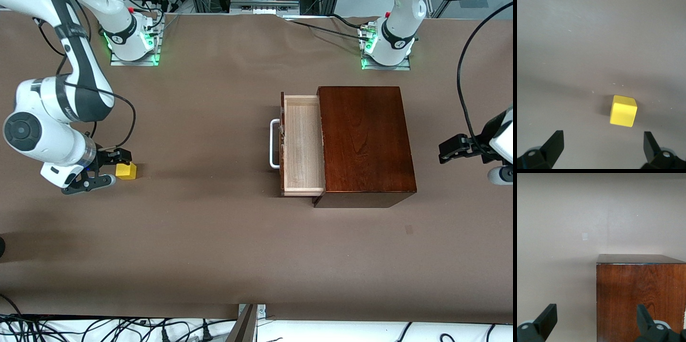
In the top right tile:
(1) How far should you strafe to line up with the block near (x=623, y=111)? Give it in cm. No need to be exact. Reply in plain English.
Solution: Around 3 cm right.
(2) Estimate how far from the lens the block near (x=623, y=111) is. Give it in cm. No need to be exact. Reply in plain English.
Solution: Somewhere near 28 cm.
